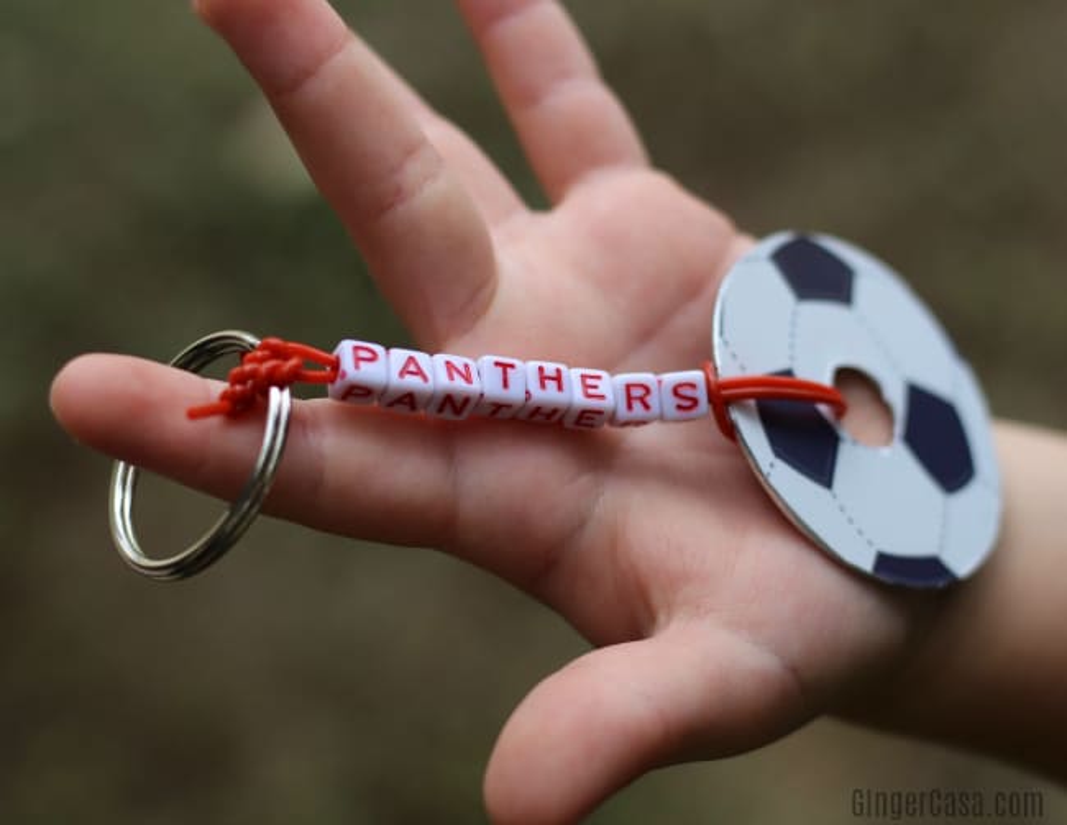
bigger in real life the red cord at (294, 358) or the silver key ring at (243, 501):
The red cord.
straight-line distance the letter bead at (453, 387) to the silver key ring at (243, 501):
3.0 cm.
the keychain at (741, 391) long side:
11.8 cm.
